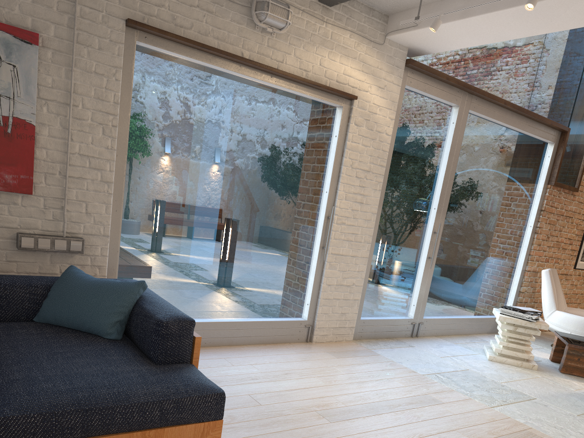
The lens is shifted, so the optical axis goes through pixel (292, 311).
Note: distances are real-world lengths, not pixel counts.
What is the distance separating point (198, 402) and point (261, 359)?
1870mm

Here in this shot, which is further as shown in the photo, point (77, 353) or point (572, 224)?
point (572, 224)

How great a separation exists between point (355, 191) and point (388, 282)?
118 cm

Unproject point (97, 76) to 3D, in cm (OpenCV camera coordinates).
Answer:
(-126, -153, 324)

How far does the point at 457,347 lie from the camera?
18.7 ft

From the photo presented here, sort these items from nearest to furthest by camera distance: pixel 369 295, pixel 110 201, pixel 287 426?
pixel 287 426
pixel 110 201
pixel 369 295

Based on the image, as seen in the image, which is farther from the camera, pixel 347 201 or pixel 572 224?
pixel 572 224

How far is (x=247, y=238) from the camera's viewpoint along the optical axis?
430 cm

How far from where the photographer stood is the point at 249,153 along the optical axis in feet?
13.4

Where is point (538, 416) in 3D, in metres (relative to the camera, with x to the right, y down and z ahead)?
(1.94, 0.82, 3.91)

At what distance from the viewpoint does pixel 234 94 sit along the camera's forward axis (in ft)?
12.8

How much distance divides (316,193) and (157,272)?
1638mm

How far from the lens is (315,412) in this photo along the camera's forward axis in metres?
3.31

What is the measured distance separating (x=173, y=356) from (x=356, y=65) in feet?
10.3

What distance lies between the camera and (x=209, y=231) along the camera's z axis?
4.08 meters

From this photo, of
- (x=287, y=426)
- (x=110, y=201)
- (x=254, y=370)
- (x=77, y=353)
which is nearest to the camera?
(x=77, y=353)

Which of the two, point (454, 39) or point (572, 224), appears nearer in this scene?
point (454, 39)

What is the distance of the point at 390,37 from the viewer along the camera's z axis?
174 inches

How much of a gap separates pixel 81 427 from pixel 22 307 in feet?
4.07

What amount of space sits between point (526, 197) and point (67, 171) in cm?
559

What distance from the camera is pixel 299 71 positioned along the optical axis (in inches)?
159

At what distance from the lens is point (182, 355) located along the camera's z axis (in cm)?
270

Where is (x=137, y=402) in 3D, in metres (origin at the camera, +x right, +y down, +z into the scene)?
(-0.68, 0.40, 2.19)
